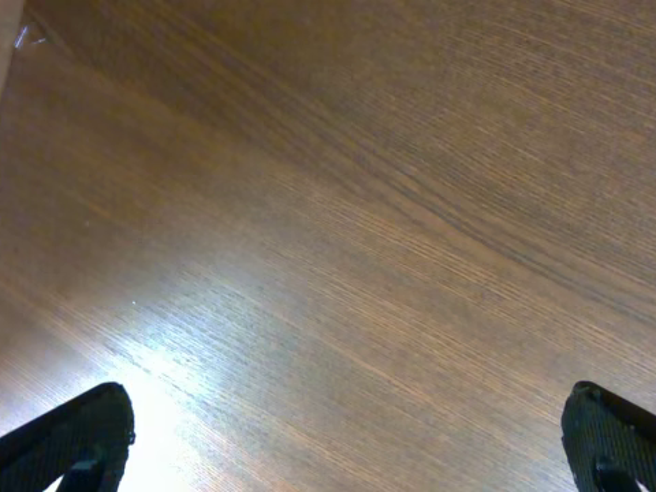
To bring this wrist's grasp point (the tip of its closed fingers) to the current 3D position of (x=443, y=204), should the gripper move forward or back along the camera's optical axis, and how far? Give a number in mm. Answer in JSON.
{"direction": "forward", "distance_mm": 175}

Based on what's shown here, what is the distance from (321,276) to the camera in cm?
30.2

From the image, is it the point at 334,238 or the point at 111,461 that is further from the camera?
the point at 334,238

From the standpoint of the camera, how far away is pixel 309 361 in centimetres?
31.3

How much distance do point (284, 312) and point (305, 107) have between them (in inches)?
5.51

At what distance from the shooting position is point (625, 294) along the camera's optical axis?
24.3cm

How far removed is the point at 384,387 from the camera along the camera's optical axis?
0.974ft

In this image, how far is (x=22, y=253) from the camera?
1.273ft

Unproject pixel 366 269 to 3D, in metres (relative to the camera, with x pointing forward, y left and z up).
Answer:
(0.291, -0.026, -0.016)

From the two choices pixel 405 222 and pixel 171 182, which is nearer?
pixel 405 222

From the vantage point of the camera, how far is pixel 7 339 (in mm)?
406

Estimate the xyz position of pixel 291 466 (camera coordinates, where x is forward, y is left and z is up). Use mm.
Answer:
(328, 26, -163)

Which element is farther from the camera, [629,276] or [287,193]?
[287,193]

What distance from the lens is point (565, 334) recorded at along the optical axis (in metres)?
0.256

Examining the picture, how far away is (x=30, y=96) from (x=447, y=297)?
1.176ft

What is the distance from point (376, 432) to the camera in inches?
11.91

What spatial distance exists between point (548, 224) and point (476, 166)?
54 mm

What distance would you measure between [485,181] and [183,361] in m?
0.257

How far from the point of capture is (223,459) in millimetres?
347

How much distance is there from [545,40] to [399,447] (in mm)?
270

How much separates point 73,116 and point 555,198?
0.353 m

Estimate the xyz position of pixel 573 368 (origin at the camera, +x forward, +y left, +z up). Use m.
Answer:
(0.256, -0.147, -0.073)

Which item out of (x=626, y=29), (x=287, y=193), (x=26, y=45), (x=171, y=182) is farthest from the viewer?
(x=26, y=45)

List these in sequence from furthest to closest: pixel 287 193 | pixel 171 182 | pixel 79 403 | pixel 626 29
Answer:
pixel 171 182 → pixel 287 193 → pixel 626 29 → pixel 79 403

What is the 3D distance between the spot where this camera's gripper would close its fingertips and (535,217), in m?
0.204

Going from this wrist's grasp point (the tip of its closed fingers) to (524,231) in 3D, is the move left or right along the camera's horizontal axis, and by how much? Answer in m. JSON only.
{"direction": "right", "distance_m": 0.112}

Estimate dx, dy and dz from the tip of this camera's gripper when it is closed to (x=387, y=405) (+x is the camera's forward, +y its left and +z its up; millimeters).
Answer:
(202, -36, -74)
